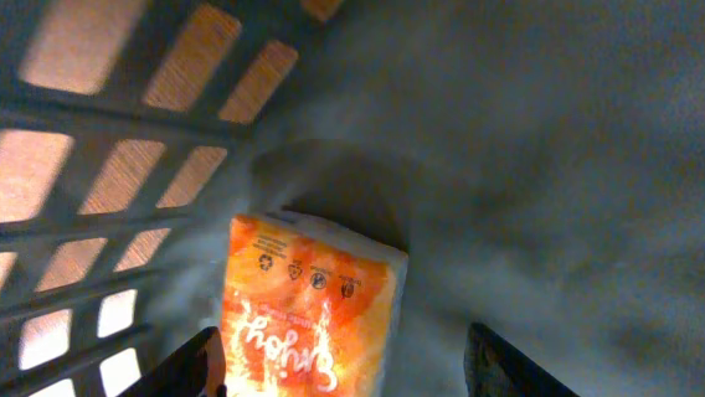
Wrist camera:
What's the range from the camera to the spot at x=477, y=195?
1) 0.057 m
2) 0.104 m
2) 0.104 m
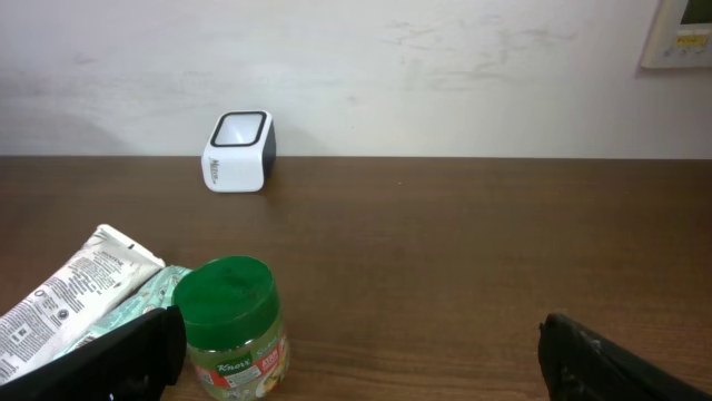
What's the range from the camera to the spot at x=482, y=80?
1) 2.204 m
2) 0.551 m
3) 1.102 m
2) 0.551 m
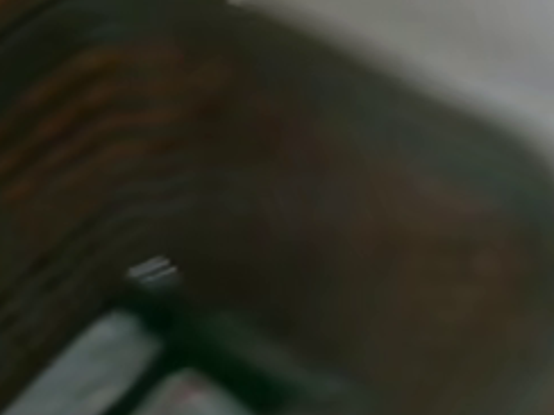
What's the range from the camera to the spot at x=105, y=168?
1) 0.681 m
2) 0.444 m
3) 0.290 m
2) 0.444 m
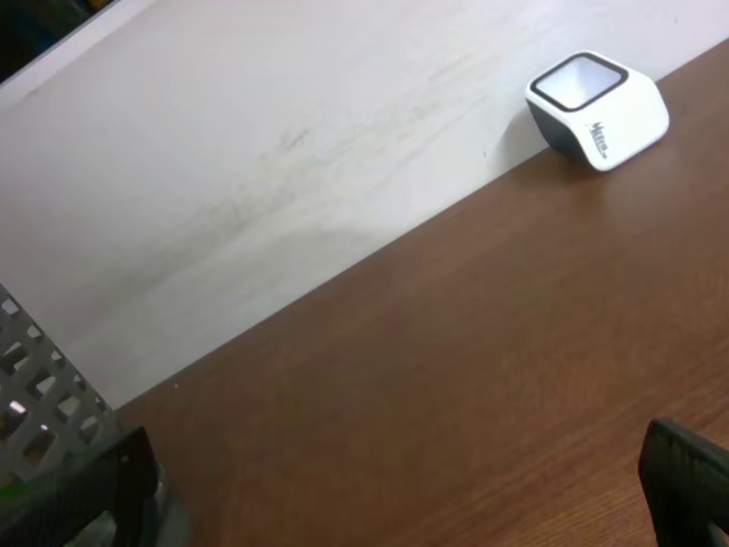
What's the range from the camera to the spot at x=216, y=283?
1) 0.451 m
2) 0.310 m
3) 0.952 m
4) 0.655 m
4) 0.655 m
